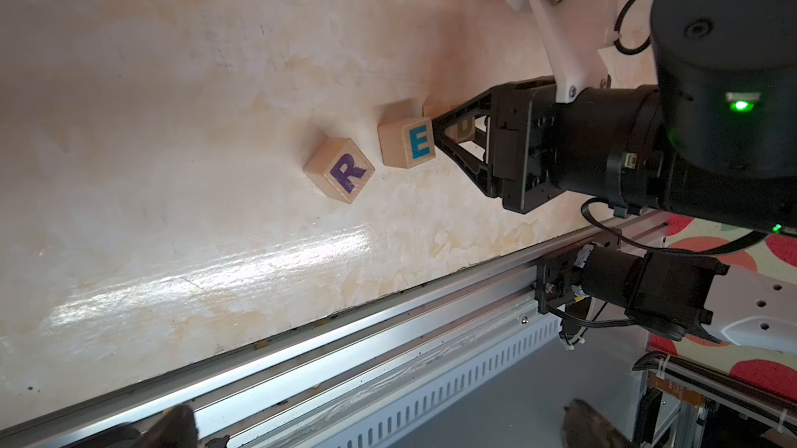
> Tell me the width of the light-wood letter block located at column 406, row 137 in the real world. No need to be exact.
about 0.04 m
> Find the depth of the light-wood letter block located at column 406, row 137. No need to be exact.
about 0.25 m
